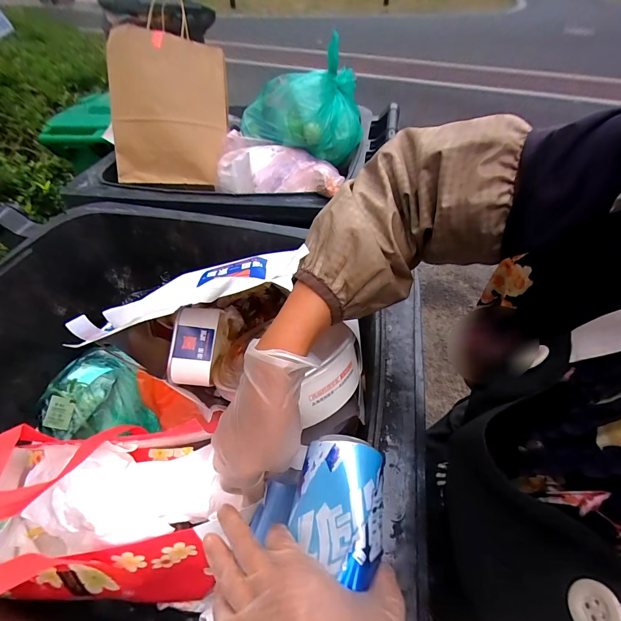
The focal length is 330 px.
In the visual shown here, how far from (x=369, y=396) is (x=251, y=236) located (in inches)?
13.02

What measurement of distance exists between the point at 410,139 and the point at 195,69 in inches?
24.55

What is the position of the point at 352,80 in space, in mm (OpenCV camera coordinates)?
(87, -481, 695)

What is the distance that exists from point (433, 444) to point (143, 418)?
1.417ft

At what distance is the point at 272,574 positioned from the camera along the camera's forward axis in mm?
205

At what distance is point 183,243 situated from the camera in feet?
2.03

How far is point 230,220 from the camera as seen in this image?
1.912ft

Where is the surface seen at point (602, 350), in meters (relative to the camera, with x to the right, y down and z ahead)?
(0.169, 0.023, 0.192)

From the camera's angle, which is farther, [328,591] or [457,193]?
[457,193]

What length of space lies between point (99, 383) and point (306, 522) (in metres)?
0.39

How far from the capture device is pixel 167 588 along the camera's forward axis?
0.34 m

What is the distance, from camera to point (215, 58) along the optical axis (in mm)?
705

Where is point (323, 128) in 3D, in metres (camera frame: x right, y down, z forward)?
(0.027, -0.368, 0.672)

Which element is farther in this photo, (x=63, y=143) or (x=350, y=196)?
(x=63, y=143)

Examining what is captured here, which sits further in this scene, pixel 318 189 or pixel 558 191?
pixel 318 189

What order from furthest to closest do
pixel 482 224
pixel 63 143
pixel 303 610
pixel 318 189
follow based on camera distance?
pixel 63 143, pixel 318 189, pixel 482 224, pixel 303 610

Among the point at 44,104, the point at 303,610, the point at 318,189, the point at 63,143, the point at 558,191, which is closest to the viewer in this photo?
the point at 303,610

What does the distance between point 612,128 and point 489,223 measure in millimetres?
77

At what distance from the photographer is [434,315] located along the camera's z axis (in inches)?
65.83

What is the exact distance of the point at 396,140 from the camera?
289 mm

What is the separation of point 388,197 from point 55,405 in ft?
1.70

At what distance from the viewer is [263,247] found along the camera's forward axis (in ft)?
1.96

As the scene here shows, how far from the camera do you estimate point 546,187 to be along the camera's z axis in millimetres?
206
